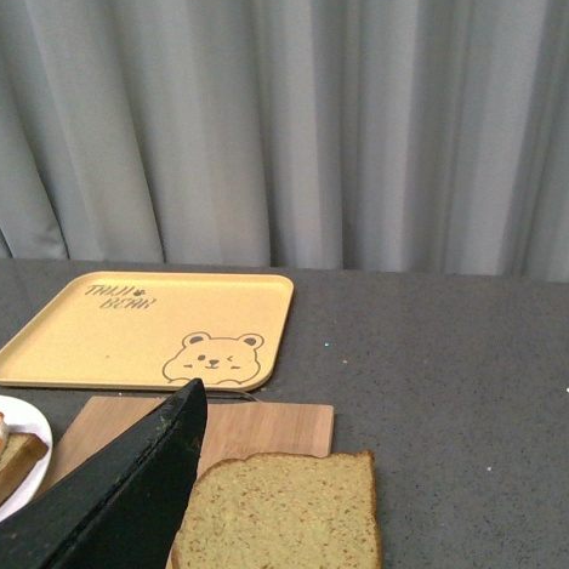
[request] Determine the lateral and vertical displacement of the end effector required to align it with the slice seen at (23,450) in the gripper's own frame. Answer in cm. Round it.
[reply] Left 28 centimetres and down 24 centimetres.
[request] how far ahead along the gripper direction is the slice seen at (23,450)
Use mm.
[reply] Approximately 187 millimetres.
